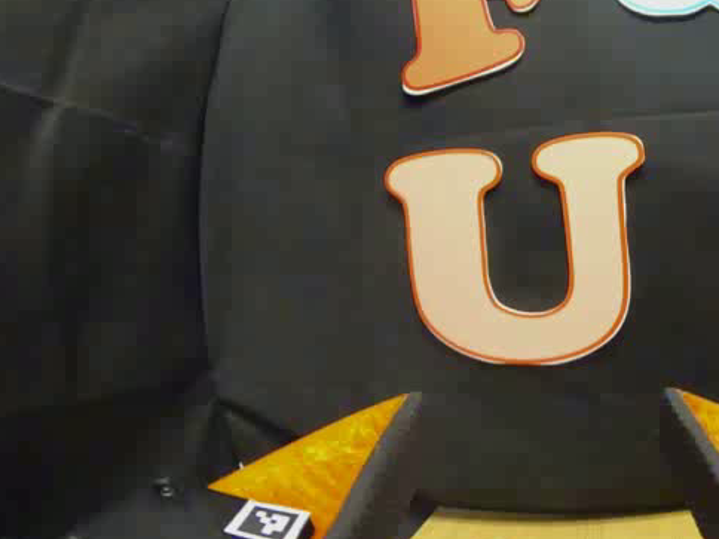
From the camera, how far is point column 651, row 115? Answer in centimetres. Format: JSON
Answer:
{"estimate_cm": 42.5}
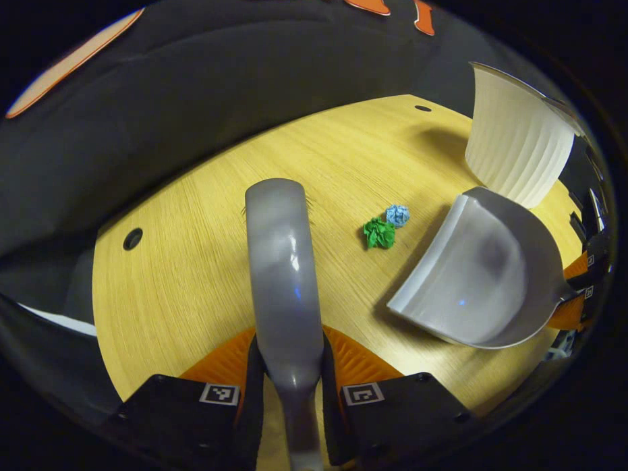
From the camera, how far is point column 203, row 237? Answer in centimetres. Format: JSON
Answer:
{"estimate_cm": 25.6}
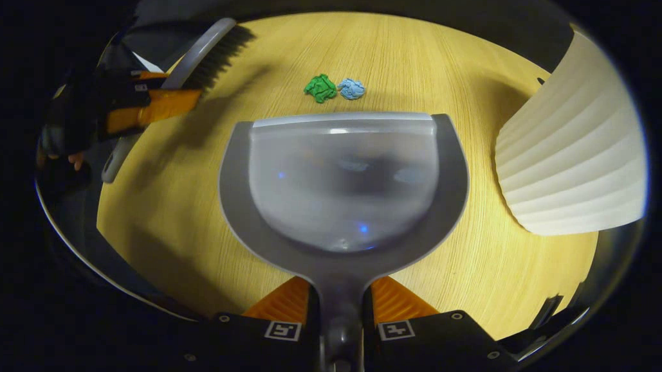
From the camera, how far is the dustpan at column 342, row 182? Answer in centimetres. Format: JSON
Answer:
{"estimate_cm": 16.9}
